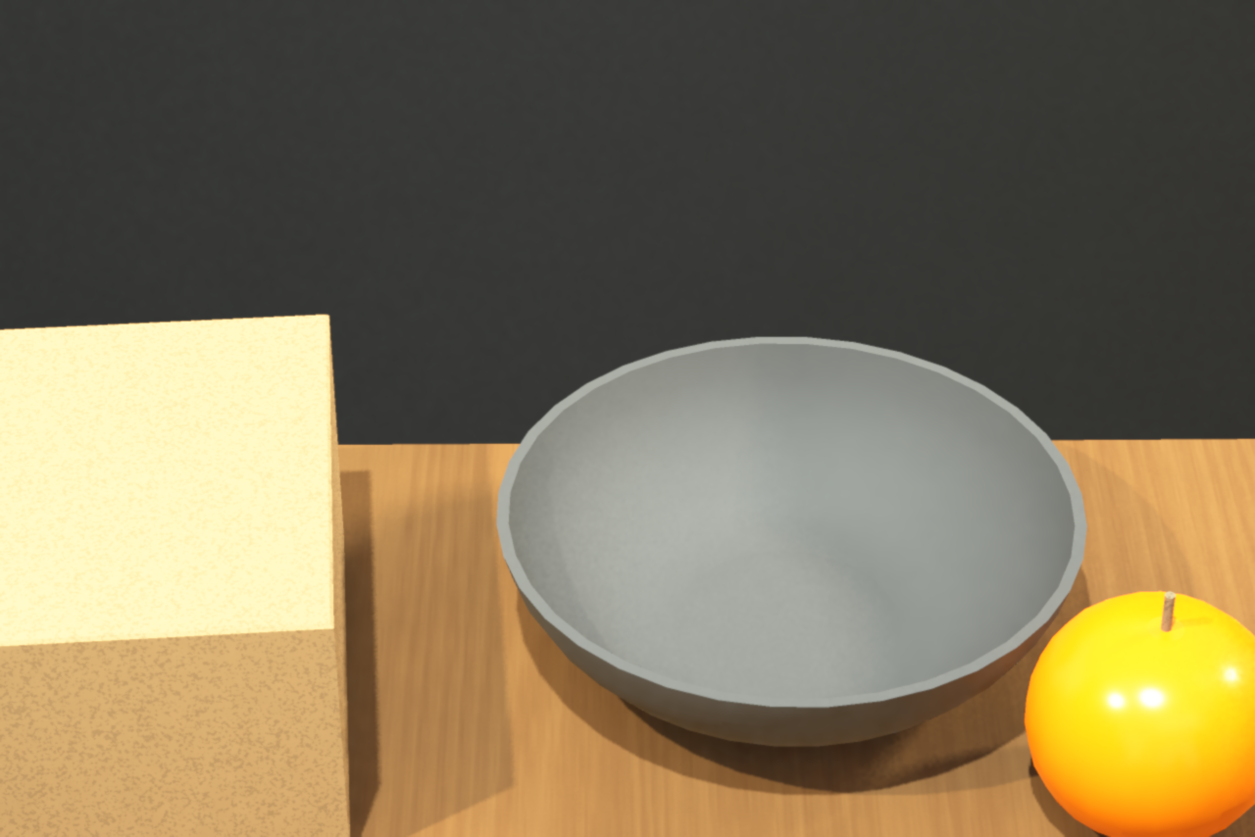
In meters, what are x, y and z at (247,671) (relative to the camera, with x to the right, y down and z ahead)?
(-0.086, 0.057, 0.752)

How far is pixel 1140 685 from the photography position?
0.763 metres

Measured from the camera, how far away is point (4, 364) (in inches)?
32.48

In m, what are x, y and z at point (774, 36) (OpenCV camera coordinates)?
(0.050, -0.131, 1.150)

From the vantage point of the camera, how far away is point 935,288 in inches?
47.83

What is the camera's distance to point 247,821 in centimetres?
78.0

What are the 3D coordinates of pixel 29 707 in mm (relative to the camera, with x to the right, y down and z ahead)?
(-135, 65, 754)

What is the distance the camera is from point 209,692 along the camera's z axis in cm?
75.5

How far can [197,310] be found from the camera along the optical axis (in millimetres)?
1218

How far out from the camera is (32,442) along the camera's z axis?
800 millimetres

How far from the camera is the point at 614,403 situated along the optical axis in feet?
2.876

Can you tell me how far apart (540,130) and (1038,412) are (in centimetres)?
22.3

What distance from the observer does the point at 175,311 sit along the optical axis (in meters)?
1.218

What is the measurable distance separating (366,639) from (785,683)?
0.109m

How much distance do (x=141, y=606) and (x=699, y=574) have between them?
0.571ft

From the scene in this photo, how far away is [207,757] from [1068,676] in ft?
0.654

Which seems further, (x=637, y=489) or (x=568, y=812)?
(x=637, y=489)

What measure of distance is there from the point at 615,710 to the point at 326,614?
110mm

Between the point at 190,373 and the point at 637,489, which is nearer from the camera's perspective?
the point at 190,373

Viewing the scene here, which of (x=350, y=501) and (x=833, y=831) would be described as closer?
(x=833, y=831)

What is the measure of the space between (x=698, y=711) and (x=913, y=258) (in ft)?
1.481
